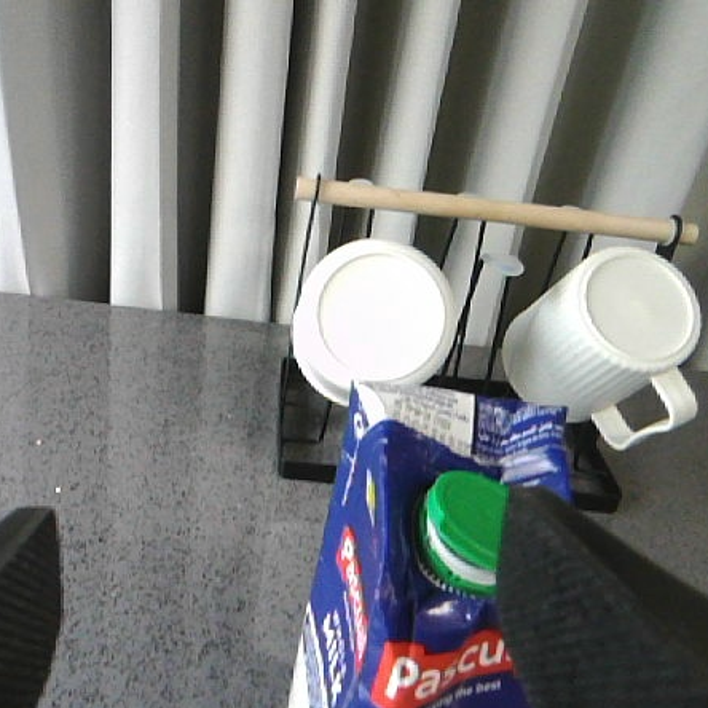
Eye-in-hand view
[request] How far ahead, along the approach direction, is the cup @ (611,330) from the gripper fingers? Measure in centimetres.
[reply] Approximately 30.3 centimetres.
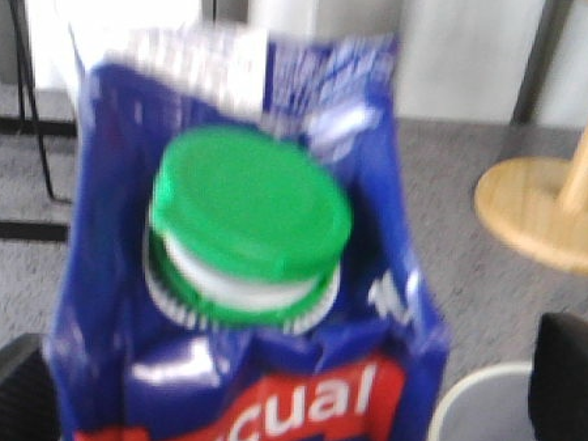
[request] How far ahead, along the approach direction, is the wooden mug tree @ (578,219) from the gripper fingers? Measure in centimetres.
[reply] Approximately 30.9 centimetres.
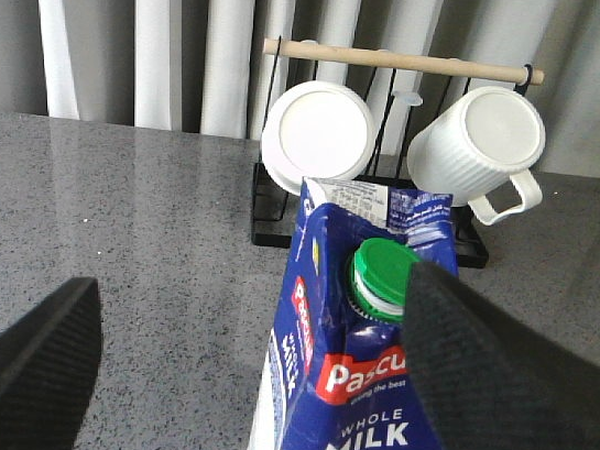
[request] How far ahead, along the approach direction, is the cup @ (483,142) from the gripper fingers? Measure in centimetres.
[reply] Approximately 30.4 centimetres.
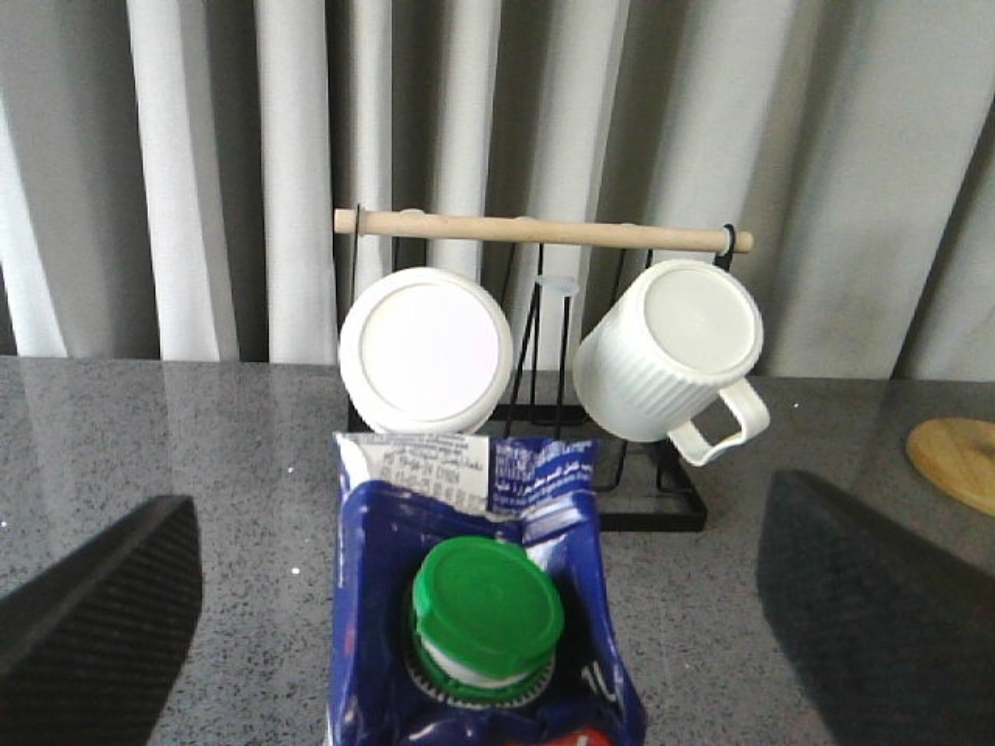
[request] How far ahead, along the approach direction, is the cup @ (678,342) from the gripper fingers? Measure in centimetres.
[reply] Approximately 27.0 centimetres.
